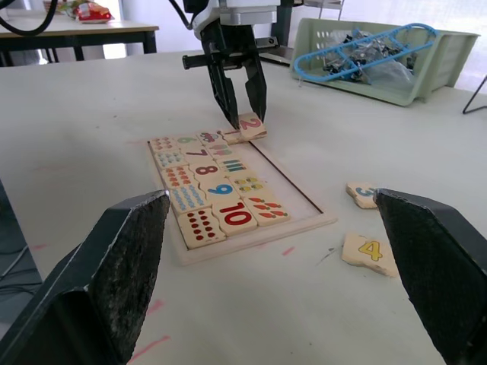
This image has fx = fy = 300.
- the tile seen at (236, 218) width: 1.0 inches.
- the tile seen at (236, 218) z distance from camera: 9.1 inches.
